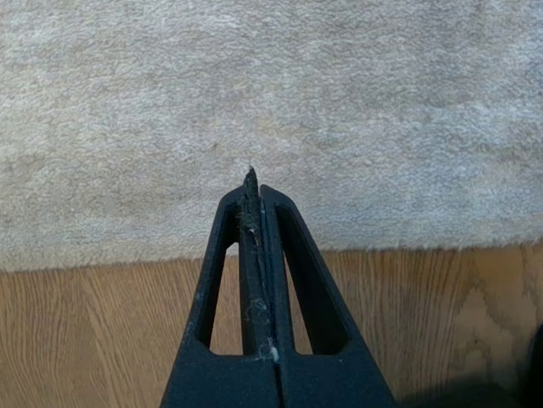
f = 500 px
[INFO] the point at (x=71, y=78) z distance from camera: 16.2 inches
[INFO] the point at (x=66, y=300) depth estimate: 19.3 inches
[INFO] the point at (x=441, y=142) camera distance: 17.6 inches
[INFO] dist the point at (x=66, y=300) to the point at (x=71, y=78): 8.9 inches
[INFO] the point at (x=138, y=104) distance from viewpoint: 16.6 inches
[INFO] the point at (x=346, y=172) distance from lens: 17.9 inches
